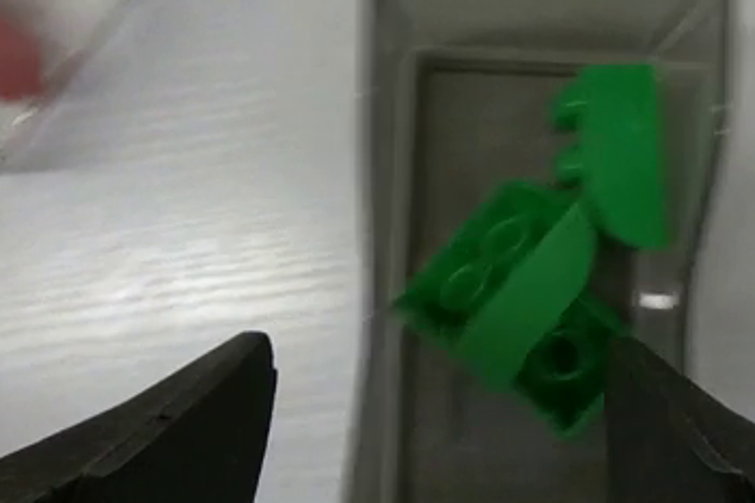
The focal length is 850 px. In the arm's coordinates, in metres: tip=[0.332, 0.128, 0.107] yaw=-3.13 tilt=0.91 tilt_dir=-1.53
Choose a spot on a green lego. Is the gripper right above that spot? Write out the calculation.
Green lego: at (525, 288)
Going straight down, the gripper lands at: (451, 339)
Gap right in the picture ≈ 0.017 m
Gap up in the picture ≈ 0.012 m
Picture right, in the arm's axes = (cos(yaw), sin(yaw)) = (cos(-3.13), sin(-3.13)) = (-1.000, -0.012)
Picture up, in the arm's axes = (-sin(yaw), cos(yaw)) = (0.012, -1.000)
Move = gap right × picture right + gap up × picture up = 0.017 × (-1.000, -0.012) + 0.012 × (0.012, -1.000) = (-0.017, -0.012) m
New position = tip + move = (0.332, 0.128) + (-0.017, -0.012) = (0.315, 0.116) m
Length of the move = √((-0.017)² + (-0.012)²) = 0.021 m
Lined up (within 0.02 m)? 0.021 ≥ 0.02, so no
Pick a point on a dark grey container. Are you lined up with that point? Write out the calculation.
Dark grey container: at (503, 493)
Going straight down, the gripper lands at: (451, 339)
Gap right in the picture ≈ 0.012 m
Gap up in the picture ≈ -0.048 m
Picture right, in the arm's axes = (cos(yaw), sin(yaw)) = (cos(-3.13), sin(-3.13)) = (-1.000, -0.012)
Picture up, in the arm's axes = (-sin(yaw), cos(yaw)) = (0.012, -1.000)
Move = gap right × picture right + gap up × picture up = 0.012 × (-1.000, -0.012) + (-0.048) × (0.012, -1.000) = (-0.013, 0.048) m
New position = tip + move = (0.332, 0.128) + (-0.013, 0.048) = (0.319, 0.176) m
Length of the move = √((-0.013)² + 0.048²) = 0.050 m
Lined up (within 0.02 m)? 0.050 ≥ 0.02, so no
